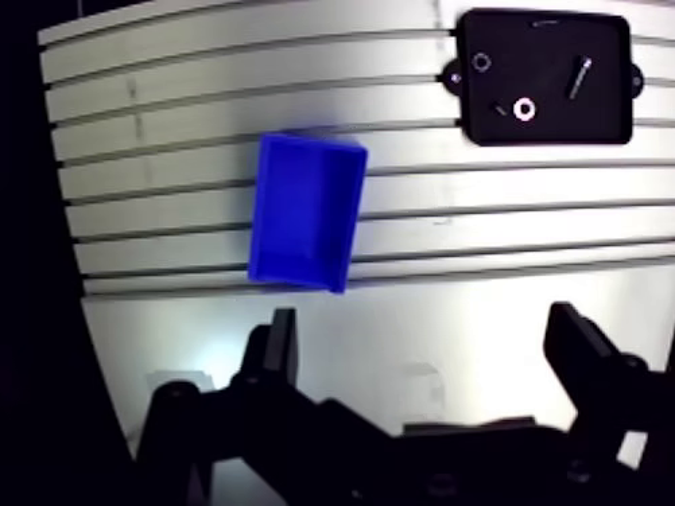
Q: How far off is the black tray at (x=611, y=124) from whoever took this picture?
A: approx. 20.7 inches
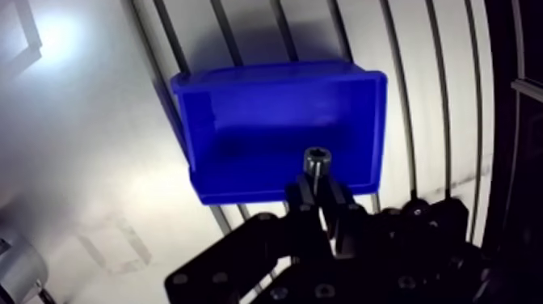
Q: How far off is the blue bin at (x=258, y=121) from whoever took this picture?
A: approx. 11.9 inches
